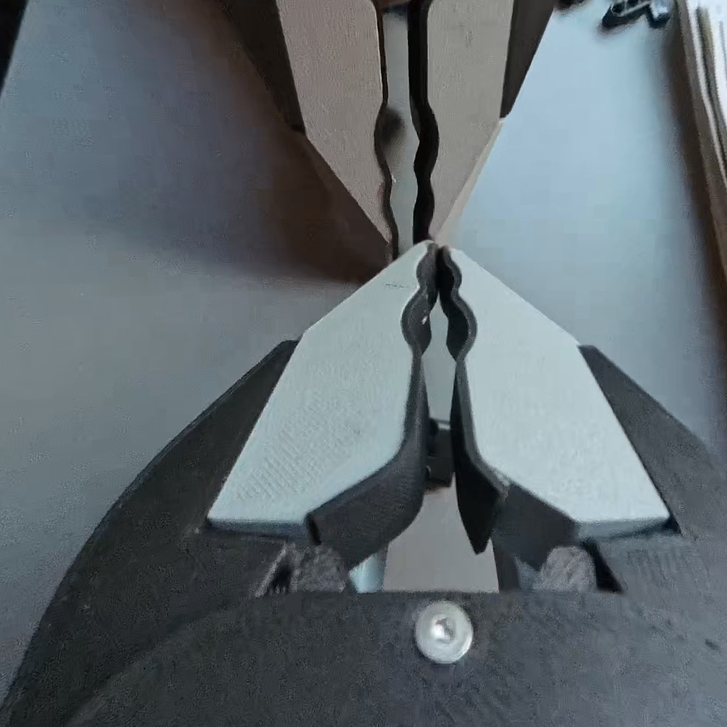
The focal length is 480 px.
Prompt: Point (528, 547) closer than point (65, 561)?
Response: yes

Prompt: point (717, 420) further from lens than point (654, 411)
Response: yes

Prompt: How far does point (23, 622) lie from the point of view of this shot?
Response: 0.188 m or so.

Prompt: Has point (67, 71) got more than 0.4 m of space between it and the camera?
Response: no

